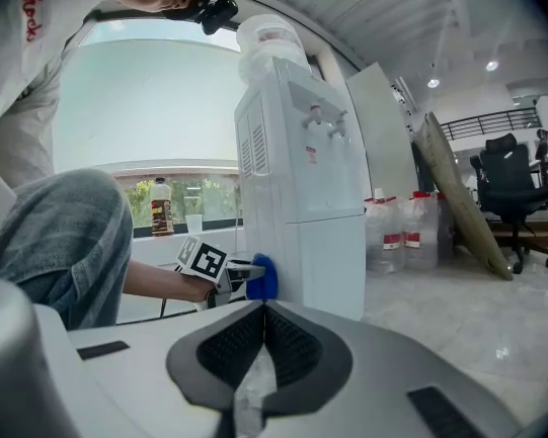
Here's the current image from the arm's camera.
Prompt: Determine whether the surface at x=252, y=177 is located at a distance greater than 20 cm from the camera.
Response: Yes.

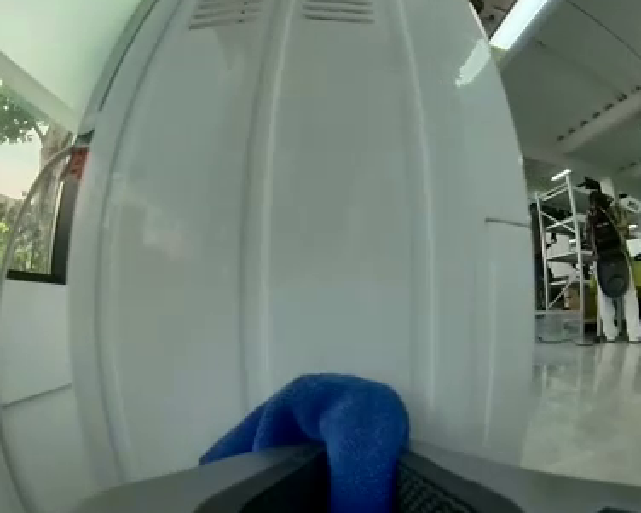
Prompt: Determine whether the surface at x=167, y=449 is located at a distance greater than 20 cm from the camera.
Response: No.

